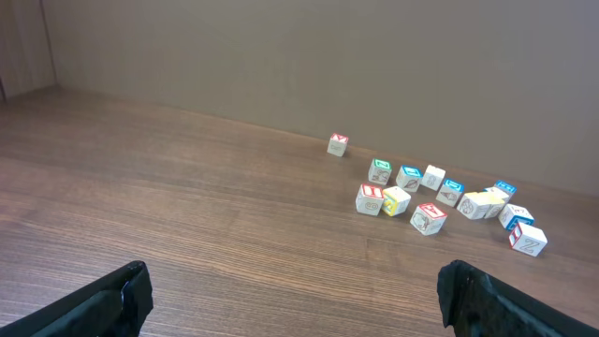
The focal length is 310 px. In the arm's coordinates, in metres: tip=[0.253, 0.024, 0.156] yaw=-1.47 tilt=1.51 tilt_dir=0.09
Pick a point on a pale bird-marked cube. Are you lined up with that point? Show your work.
Pale bird-marked cube: at (527, 235)
Spot straight below the gripper: below the picture
Offset right in the picture ≈ 0.341 m
Offset up in the picture ≈ 0.247 m
Picture right, in the arm's axes = (cos(yaw), sin(yaw)) = (cos(-1.47), sin(-1.47)) = (0.101, -0.995)
Picture up, in the arm's axes = (-sin(yaw), cos(yaw)) = (0.995, 0.101)
Move = offset right × picture right + offset up × picture up = 0.341 × (0.101, -0.995) + 0.247 × (0.995, 0.101) = (0.280, -0.314) m
New position = tip + move = (0.253, 0.024) + (0.280, -0.314) = (0.533, -0.290) m
Length of the move = √(0.280² + (-0.314)²) = 0.421 m
Lined up (within 0.02 m)? 0.421 ≥ 0.02, so no
